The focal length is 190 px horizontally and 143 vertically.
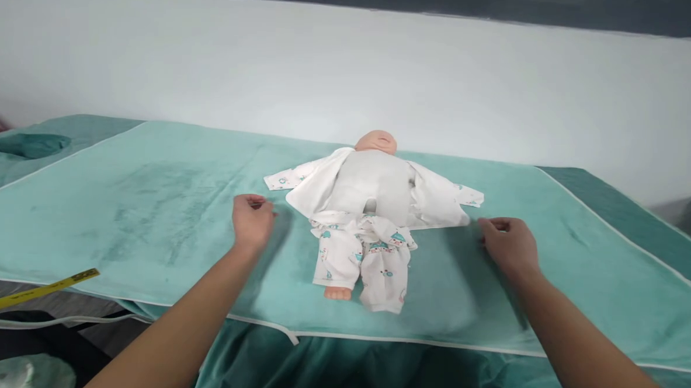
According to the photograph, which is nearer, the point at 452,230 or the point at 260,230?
the point at 260,230

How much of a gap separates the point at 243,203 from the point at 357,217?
7.70 inches

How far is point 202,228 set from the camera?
33.9cm

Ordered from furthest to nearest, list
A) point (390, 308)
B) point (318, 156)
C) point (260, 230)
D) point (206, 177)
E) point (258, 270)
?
point (318, 156) > point (206, 177) > point (258, 270) > point (260, 230) > point (390, 308)

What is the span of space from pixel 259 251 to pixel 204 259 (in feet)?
0.368

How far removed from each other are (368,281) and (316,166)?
0.318 metres

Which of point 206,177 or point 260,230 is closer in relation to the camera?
point 260,230

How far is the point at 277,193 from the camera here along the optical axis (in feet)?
1.419

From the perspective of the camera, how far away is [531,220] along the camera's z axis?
429 mm

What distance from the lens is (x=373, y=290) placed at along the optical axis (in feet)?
0.776

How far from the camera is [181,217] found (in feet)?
1.146

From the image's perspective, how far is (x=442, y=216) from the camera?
1.283 feet

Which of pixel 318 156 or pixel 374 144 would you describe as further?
pixel 318 156

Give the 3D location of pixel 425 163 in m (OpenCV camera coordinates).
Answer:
(0.230, -0.116, 0.568)

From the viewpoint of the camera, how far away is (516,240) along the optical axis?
29.5 cm

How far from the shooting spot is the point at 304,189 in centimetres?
41.6

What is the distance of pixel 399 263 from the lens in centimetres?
27.0

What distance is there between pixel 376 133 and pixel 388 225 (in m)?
0.322

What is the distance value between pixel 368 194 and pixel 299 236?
6.41 inches

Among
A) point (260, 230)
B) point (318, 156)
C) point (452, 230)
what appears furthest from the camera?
point (318, 156)

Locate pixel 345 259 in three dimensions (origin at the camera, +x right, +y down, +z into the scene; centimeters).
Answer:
(0.0, 12.2, 26.3)

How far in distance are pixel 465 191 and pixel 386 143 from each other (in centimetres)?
23.5

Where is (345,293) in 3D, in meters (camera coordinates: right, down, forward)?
(0.000, 0.162, 0.230)
